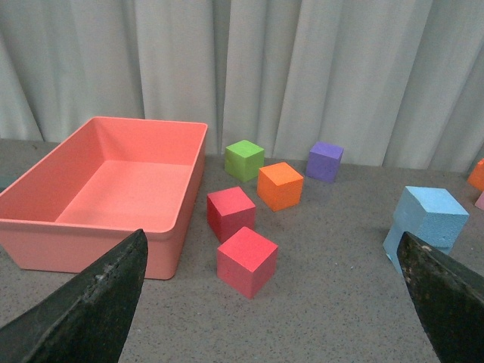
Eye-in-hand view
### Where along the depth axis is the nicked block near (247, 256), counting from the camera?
15.1 in

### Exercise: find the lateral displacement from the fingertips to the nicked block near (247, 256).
0.1 in to the left

